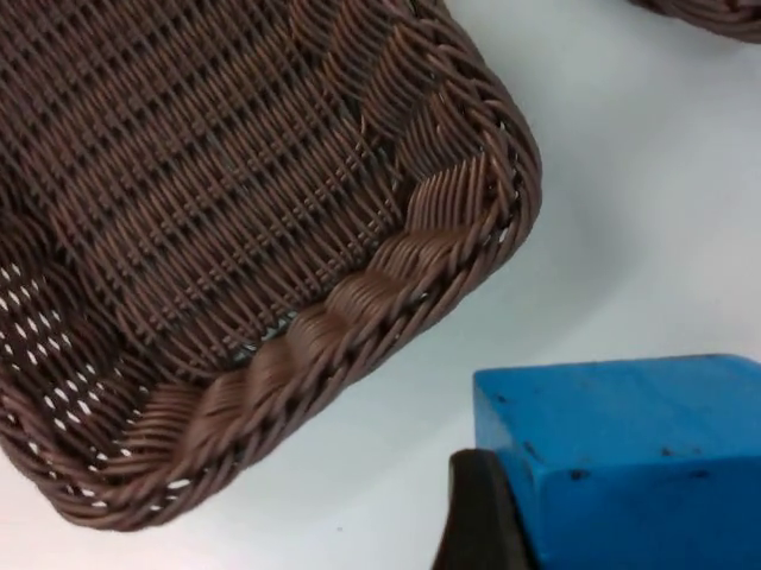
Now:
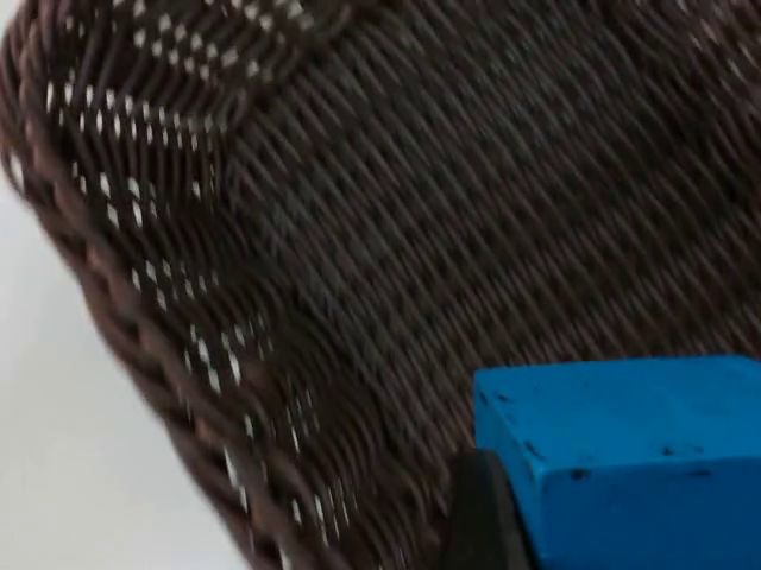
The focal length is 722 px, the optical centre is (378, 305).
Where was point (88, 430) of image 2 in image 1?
out of view
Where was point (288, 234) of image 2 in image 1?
out of view
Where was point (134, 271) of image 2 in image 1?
out of view
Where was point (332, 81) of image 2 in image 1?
out of view
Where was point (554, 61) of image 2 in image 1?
out of view
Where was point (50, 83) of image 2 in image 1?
out of view
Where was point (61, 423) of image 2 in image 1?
out of view
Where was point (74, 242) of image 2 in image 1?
out of view
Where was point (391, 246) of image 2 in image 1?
out of view
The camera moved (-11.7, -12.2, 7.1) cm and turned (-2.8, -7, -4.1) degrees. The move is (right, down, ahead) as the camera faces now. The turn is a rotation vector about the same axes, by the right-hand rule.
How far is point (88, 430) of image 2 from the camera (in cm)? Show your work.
Same point in image 1: out of view, so can't triangulate
Depth ≈ 24.0 cm
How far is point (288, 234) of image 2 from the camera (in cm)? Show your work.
Same point in image 1: out of view, so can't triangulate
Depth ≈ 22.0 cm
